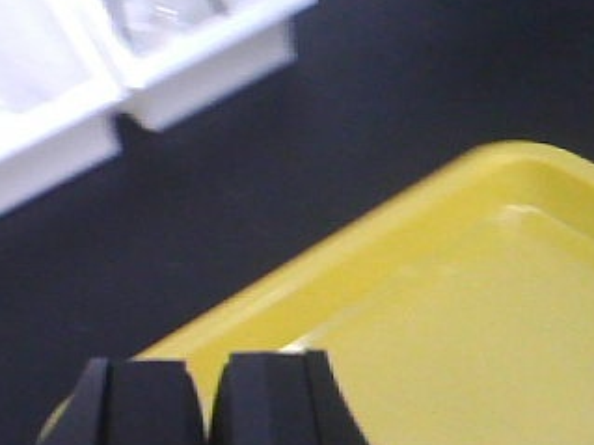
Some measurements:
The depth of pixel x=168, y=168 exceeds that of pixel x=585, y=218 by 105 mm.
Between pixel x=283, y=188 and pixel x=25, y=108, the one closer to the camera is pixel x=283, y=188.
From the viewpoint of this photo, pixel x=418, y=32 is 704 mm away.
Pixel x=548, y=438 sits 425 mm from the camera.
The camera sees pixel x=527, y=121 at a depth of 602 mm.
